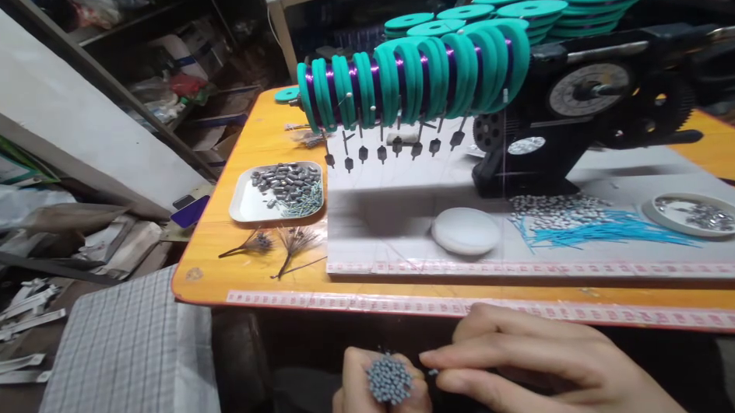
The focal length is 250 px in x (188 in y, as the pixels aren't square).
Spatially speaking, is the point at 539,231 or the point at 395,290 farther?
the point at 539,231

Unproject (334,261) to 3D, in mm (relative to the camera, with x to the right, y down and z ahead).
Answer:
(-38, 77, 275)

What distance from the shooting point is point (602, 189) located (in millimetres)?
339

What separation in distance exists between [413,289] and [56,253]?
1133 mm

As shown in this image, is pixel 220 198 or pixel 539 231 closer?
pixel 539 231

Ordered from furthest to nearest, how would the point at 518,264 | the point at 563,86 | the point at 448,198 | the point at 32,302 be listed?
the point at 32,302 → the point at 448,198 → the point at 518,264 → the point at 563,86

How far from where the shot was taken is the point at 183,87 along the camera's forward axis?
2.830 feet

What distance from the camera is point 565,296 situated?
0.28 m

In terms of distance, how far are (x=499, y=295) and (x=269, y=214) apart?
267 mm

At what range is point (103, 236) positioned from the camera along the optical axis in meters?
0.65

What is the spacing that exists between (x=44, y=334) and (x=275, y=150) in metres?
0.88

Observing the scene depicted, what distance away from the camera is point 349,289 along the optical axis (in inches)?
10.60

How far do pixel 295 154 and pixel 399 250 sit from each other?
10.45 inches

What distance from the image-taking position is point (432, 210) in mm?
318

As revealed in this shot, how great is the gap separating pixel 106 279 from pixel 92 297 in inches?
14.55

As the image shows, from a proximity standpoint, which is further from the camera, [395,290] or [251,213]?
[251,213]

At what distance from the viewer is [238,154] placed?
41.8 centimetres

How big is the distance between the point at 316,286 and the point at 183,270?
0.18 m

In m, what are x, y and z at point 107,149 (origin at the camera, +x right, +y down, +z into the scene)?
(-0.766, -0.220, 0.548)

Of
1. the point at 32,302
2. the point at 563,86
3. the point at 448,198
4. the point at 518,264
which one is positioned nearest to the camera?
the point at 563,86

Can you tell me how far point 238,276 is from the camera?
0.28 metres

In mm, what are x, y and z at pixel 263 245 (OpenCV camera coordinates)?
(-126, 63, 287)

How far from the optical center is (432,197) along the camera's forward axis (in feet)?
1.08
